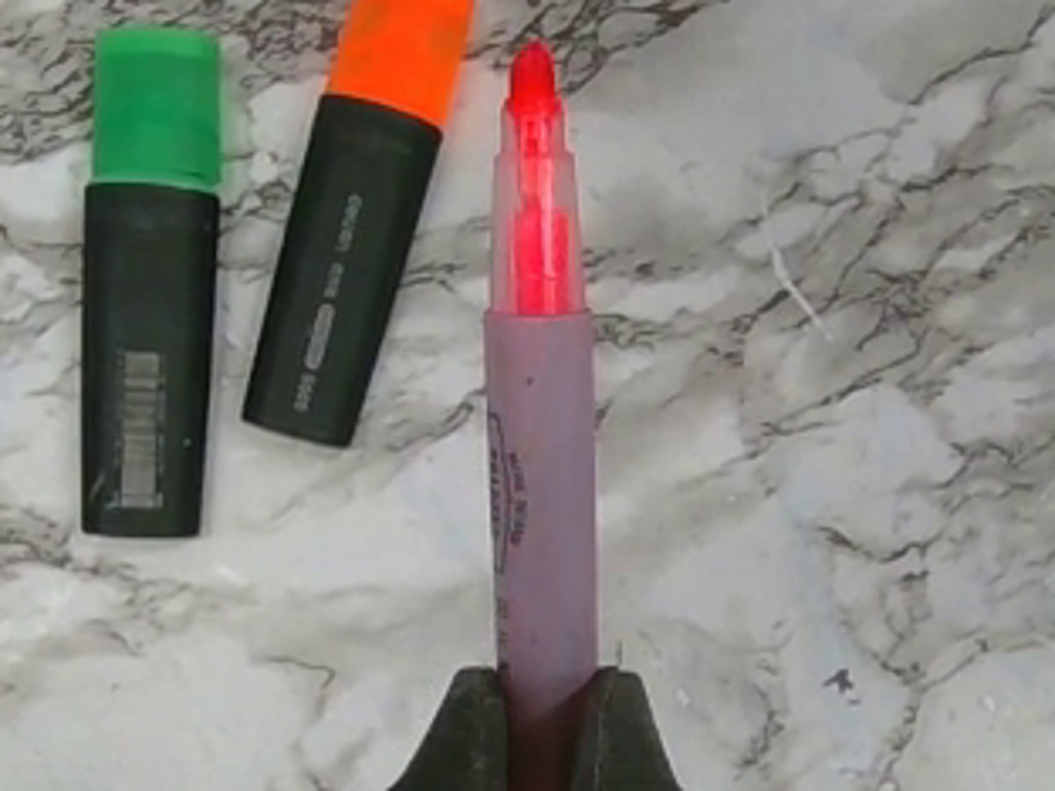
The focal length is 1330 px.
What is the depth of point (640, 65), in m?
0.31
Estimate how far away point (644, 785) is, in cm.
10.8
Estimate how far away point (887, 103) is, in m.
0.33
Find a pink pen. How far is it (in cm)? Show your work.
Pixel: (535, 289)
Edge pixels: (490, 507), (592, 506)
Size in the image = sqrt((592 - 490)**2 + (507 - 506)**2) = 102 px
True size ~ 1.0 cm
Depth = focal length * true size / size in the image = 1330 * 1.0 / 102 = 13.0 cm
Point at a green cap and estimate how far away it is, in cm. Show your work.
Pixel: (153, 69)
Edge pixels: (155, 28), (155, 184)
Size in the image = 184 - 28 = 156 px
True size ~ 3.3 cm
Depth = focal length * true size / size in the image = 1330 * 3.3 / 156 = 28.1 cm
